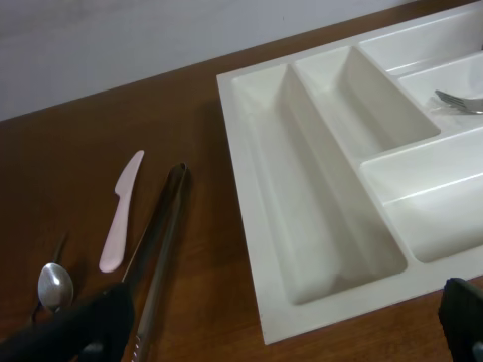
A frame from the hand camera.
Where is the white plastic knife at [112, 255] left-right relative to the gripper fingers, and how far?
=> 15.9 cm left
How far does the hand have to reach forward to get level with the silver utensil at [476, 106]?
=> 28.1 cm
Do I correct left or right to get aligned with the silver utensil at [476, 106]?
=> right
What's the forward offset of the white plastic knife at [112, 255] from the fingertips along the tool axis?
=> 16.2 cm
